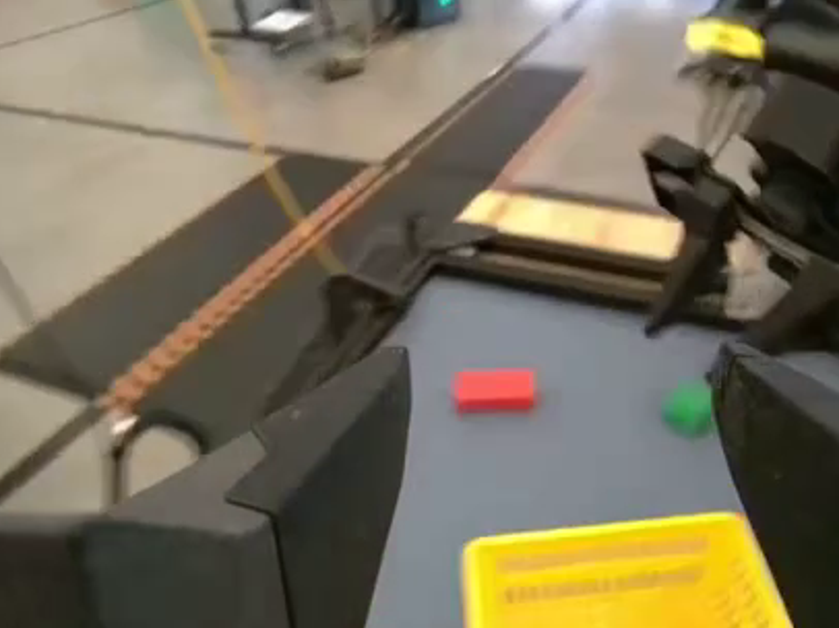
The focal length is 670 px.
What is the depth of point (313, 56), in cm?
413.3
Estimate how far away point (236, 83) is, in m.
3.764
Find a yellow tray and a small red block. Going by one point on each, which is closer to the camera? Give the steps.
Yellow tray: at (654, 577), depth ≈ 38.1 cm
Small red block: at (488, 389), depth ≈ 51.8 cm
Comparison: 38.1 < 51.8
Closer to the camera: yellow tray
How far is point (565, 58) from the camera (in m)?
3.935
